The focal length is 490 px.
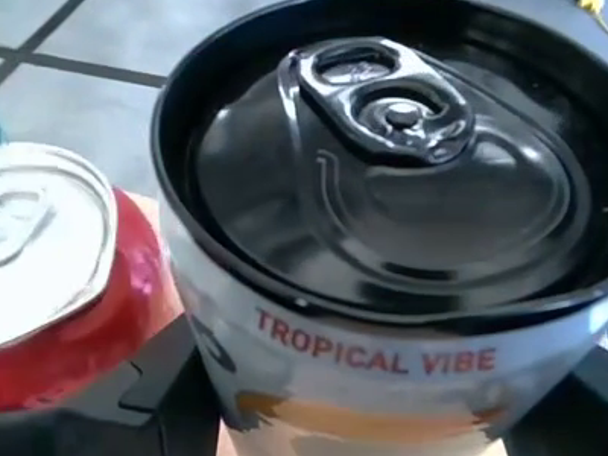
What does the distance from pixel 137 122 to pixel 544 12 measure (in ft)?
6.223

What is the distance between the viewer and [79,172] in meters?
0.112

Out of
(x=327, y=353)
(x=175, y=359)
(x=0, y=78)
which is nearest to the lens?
(x=327, y=353)

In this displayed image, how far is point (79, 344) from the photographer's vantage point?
3.89 inches

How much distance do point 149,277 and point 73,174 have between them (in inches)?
1.14

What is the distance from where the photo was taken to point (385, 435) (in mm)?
66

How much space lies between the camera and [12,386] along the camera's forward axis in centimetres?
9.4

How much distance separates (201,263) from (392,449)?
39 millimetres

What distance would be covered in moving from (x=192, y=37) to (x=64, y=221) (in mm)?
2078

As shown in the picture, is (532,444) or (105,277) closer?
(532,444)

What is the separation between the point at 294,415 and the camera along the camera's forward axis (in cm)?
6.8

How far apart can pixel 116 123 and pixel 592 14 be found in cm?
216.9

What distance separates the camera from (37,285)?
0.319 ft

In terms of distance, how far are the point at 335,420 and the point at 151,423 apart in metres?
0.025

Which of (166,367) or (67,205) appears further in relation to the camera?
(67,205)

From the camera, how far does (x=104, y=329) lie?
0.102m

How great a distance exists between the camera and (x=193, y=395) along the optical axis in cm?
8.1

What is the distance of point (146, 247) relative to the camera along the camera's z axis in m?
0.116

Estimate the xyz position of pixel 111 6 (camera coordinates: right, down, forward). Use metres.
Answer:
(-0.813, -0.933, 2.106)

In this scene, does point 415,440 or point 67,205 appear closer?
point 415,440

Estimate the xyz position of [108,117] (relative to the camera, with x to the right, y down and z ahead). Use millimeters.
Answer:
(-657, -370, 1670)

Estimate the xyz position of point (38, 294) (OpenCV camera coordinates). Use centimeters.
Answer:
(-5.2, 1.3, 9.6)

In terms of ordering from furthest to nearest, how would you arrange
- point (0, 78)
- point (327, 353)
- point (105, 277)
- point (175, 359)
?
point (0, 78) > point (105, 277) > point (175, 359) > point (327, 353)
